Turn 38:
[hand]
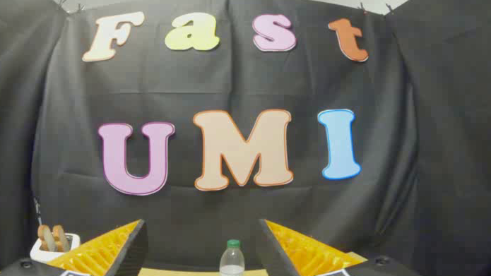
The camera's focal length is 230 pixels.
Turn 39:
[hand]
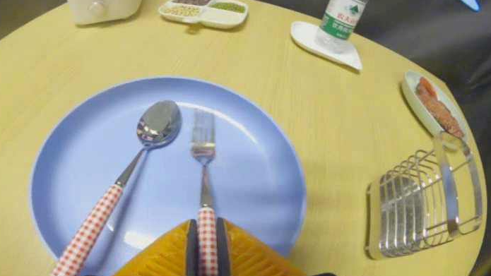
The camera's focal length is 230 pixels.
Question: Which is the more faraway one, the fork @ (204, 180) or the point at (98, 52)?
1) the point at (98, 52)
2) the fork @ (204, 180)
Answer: 1

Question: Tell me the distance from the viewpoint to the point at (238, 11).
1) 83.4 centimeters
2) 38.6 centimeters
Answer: 2

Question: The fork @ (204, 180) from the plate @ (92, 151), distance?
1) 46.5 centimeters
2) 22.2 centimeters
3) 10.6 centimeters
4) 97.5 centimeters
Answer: 3

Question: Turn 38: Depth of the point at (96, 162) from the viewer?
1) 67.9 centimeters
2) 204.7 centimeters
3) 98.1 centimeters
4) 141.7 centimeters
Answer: 1

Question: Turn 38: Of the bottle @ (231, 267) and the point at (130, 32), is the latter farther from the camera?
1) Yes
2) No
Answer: 1

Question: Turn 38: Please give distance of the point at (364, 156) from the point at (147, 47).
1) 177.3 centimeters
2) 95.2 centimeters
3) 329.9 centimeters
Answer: 2

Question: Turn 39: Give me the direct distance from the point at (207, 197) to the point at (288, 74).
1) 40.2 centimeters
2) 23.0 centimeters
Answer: 2

